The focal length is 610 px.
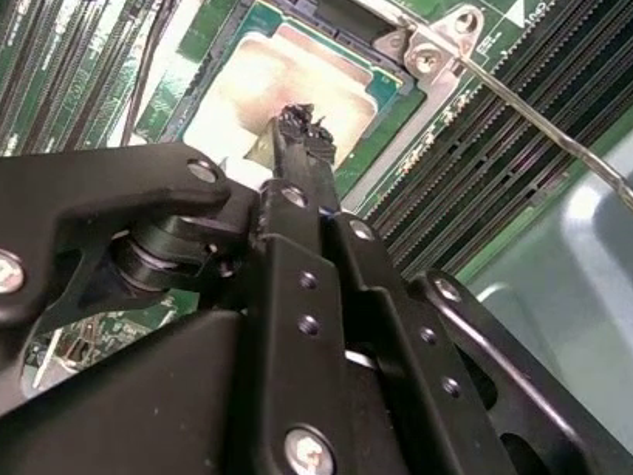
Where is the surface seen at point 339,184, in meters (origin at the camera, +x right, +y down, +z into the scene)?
(0.007, -0.016, 0.187)

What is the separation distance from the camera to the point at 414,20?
0.500 feet

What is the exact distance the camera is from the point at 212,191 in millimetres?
109

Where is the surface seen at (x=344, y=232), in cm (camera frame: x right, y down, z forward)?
(0.5, -0.1, 12.3)

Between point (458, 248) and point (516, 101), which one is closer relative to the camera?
point (516, 101)

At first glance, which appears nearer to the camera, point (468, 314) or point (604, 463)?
point (604, 463)

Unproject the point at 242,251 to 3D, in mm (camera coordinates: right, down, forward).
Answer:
(-14, 3, 116)

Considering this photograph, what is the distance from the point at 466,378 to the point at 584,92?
0.11 m

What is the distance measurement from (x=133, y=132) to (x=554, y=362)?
0.13 metres

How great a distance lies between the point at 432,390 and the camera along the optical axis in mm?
86

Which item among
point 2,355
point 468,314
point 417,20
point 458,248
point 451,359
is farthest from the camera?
point 458,248

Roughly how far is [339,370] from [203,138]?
0.10 meters

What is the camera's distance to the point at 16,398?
66 mm

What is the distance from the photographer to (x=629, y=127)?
7.28 inches

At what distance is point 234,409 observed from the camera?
7.1cm

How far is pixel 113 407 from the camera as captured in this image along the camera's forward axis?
64 mm

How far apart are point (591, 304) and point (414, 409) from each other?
0.364 ft

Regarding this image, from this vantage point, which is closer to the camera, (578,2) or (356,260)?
(356,260)

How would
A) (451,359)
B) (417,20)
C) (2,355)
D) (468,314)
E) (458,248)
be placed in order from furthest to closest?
(458,248) > (417,20) > (468,314) > (451,359) > (2,355)

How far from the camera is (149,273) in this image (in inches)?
4.21

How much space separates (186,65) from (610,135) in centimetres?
12.4

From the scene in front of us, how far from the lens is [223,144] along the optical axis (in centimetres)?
16.7

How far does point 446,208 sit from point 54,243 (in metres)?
0.14
